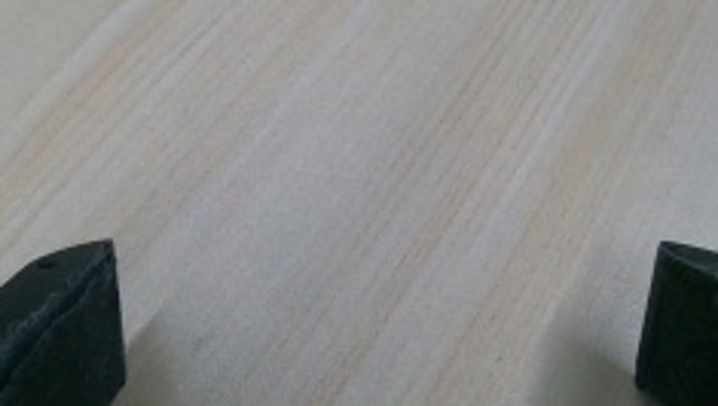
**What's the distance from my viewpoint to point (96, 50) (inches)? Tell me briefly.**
Approximately 5.3 inches.

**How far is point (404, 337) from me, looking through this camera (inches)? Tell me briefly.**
I'd estimate 4.2 inches.

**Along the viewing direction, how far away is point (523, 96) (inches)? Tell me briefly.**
Close to 5.3 inches.

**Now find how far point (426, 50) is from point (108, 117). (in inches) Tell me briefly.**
Straight line: 2.6 inches.

